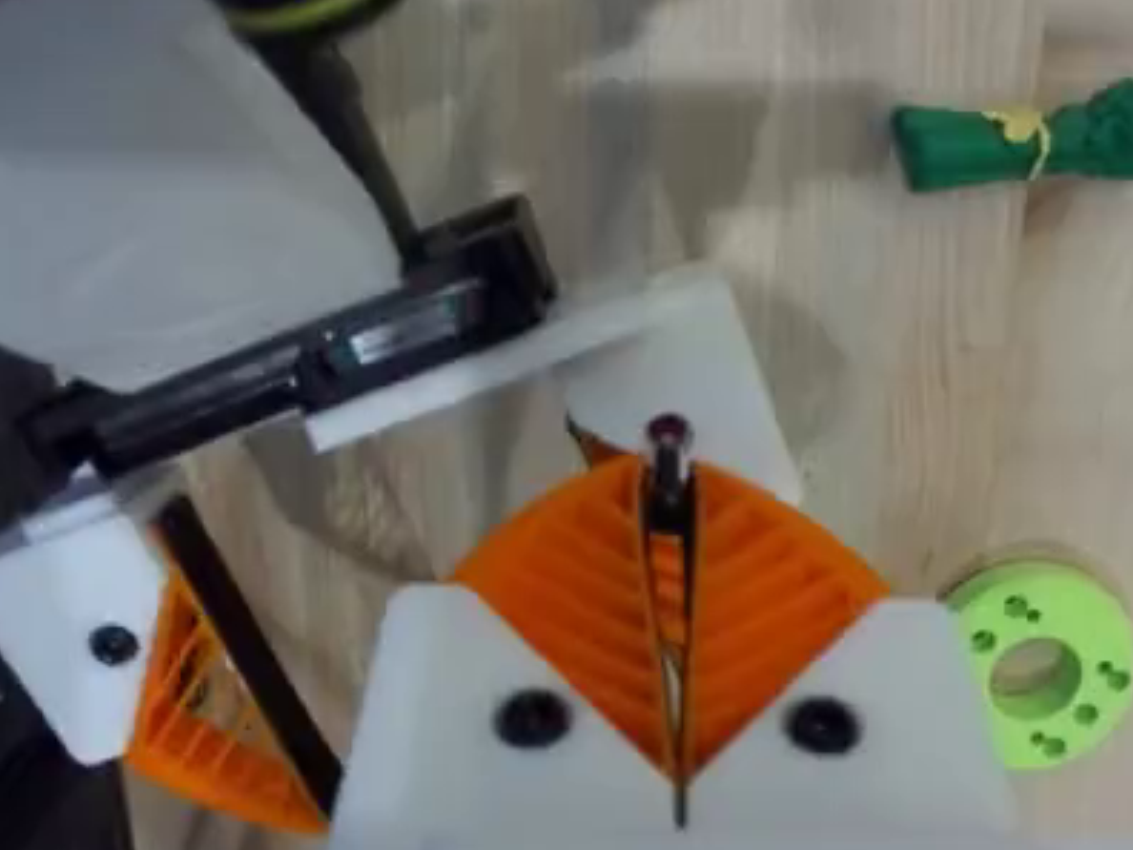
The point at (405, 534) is 0 mm above the table.
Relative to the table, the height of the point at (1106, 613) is 20 mm.
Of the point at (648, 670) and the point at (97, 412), the point at (97, 412) is lower.
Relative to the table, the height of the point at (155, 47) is 264 mm.
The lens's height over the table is 387 mm.
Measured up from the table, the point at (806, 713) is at 289 mm.
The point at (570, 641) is 273 mm above the table.
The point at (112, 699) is 180 mm above the table.
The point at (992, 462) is 0 mm above the table.
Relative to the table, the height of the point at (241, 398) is 195 mm.
